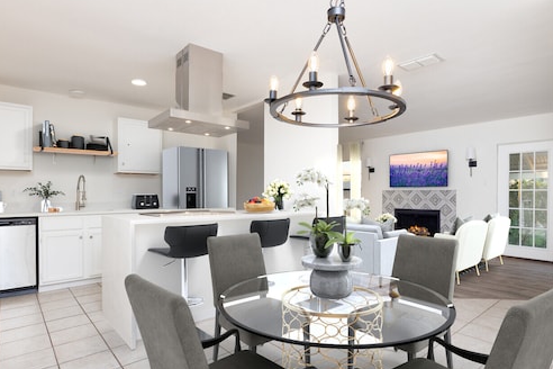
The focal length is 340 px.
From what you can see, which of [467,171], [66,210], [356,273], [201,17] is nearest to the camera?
[356,273]

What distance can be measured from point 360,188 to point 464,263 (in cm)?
411

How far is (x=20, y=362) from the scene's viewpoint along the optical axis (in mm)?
2348

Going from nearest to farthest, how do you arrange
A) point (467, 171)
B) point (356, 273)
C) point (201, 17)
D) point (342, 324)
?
point (342, 324) → point (356, 273) → point (201, 17) → point (467, 171)

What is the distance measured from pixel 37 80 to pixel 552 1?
211 inches

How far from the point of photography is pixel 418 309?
5.16 feet

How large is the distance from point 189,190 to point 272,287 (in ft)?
11.8

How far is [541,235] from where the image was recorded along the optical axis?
5.87 m

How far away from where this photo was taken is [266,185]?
15.6 feet

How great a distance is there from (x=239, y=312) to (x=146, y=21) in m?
2.57

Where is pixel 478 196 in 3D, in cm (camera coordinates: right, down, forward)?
(397, 24, 660)

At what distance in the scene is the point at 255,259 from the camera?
7.73 ft

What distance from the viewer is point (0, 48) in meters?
3.52

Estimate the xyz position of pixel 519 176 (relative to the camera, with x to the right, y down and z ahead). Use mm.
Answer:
(4471, -148, 6152)

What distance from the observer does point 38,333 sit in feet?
9.37

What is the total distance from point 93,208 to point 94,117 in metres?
1.37

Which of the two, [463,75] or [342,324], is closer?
[342,324]

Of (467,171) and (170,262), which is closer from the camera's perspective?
(170,262)

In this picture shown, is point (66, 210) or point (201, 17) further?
point (66, 210)

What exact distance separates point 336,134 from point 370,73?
32.0 inches

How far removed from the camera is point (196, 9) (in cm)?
275

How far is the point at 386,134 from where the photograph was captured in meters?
7.95

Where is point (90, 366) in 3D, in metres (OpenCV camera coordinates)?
(-1.26, 1.24, 2.29)
